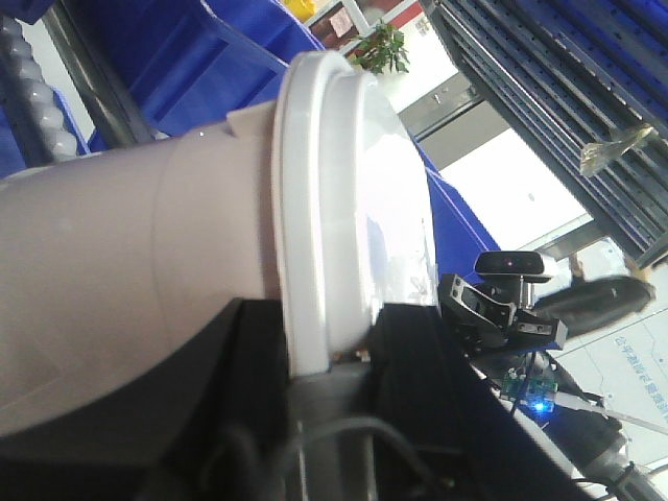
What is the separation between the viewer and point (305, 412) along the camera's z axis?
97 millimetres

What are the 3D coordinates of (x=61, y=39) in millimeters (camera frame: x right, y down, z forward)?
(-298, -215, 597)

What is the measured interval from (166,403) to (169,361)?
14 mm

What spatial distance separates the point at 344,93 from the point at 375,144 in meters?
0.025

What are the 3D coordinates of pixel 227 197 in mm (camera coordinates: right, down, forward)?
(-23, -7, 127)

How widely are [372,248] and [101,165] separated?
0.256 ft

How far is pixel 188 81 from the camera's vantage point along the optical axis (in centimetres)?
60.0

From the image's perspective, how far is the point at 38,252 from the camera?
134 mm

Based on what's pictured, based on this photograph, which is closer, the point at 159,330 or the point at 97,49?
the point at 159,330

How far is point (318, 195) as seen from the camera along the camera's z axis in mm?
107

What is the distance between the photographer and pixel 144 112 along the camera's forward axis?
0.618 meters

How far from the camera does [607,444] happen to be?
0.450 metres

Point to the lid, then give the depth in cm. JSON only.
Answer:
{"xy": [356, 208], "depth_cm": 10.7}

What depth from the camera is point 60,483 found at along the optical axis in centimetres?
5.1

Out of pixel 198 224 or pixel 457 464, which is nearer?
pixel 457 464

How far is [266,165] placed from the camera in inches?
4.88

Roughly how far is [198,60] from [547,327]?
0.447 meters

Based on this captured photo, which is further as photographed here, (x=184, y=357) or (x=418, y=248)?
(x=418, y=248)
